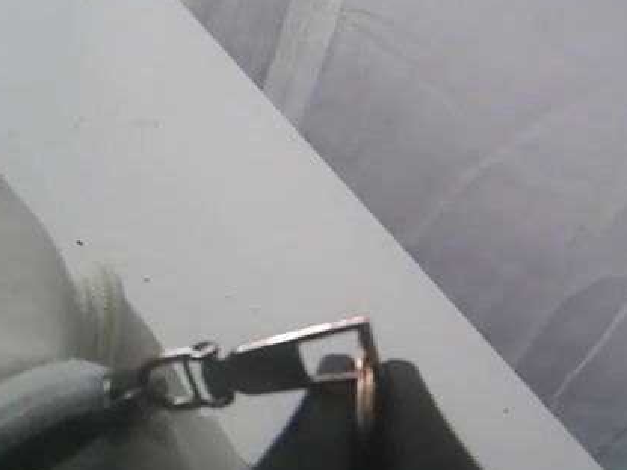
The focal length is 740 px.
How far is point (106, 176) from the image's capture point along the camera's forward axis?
0.454m

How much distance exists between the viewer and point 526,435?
41.2 centimetres

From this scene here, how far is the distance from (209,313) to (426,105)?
0.266 meters

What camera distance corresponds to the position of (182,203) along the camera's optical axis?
45.8cm

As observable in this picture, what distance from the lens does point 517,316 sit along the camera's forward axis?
1.785 feet

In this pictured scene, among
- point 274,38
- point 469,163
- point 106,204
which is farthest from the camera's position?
point 274,38

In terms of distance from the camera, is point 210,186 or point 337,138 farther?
point 337,138

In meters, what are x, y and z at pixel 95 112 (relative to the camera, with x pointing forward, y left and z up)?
(0.497, 0.141, 0.080)

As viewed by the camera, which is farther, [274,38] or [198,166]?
[274,38]

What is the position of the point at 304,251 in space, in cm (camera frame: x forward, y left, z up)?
(46.4, 0.6, -1.0)

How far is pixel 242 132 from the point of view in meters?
0.540

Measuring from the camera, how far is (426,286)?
47.9 cm

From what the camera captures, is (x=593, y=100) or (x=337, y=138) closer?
(x=593, y=100)

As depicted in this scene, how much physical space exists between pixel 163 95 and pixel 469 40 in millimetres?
223

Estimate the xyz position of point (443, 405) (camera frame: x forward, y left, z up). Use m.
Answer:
(0.407, -0.071, -0.094)

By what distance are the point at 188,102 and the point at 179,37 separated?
0.308ft

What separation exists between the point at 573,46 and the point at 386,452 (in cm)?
44.3

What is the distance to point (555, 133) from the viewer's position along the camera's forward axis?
49.3 centimetres

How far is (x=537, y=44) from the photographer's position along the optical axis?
19.39 inches

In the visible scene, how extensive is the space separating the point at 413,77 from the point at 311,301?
0.232 m

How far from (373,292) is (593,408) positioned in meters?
0.187

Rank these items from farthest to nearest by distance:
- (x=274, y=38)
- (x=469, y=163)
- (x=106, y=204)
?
(x=274, y=38) > (x=469, y=163) > (x=106, y=204)

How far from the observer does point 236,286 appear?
1.385ft
